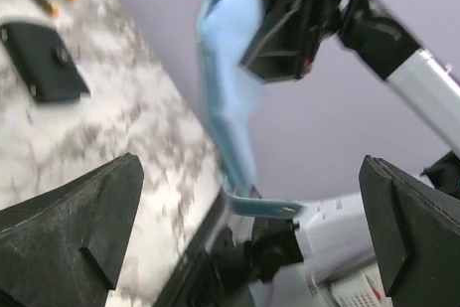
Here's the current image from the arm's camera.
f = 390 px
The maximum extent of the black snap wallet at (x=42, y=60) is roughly 10.7 cm.
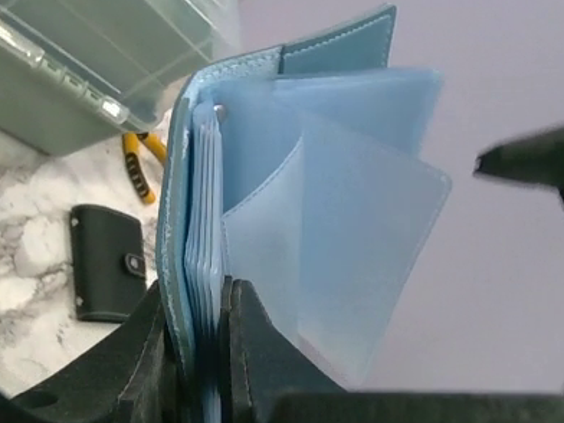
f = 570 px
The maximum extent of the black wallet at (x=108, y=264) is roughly 10.5 cm.
